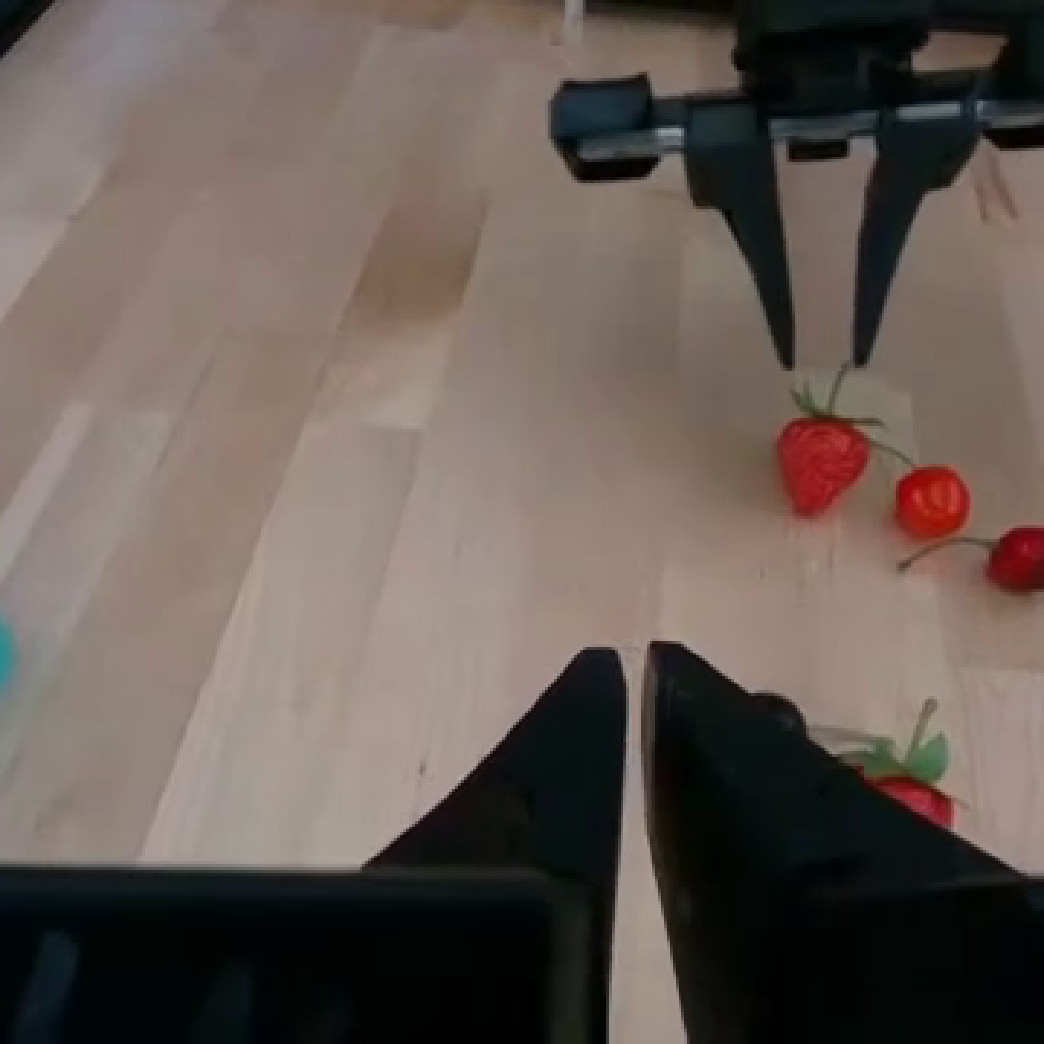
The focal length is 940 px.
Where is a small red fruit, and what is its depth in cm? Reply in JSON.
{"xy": [929, 494], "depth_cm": 32.7}
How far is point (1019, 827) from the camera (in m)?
0.277
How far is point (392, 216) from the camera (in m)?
0.443
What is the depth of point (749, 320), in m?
0.406
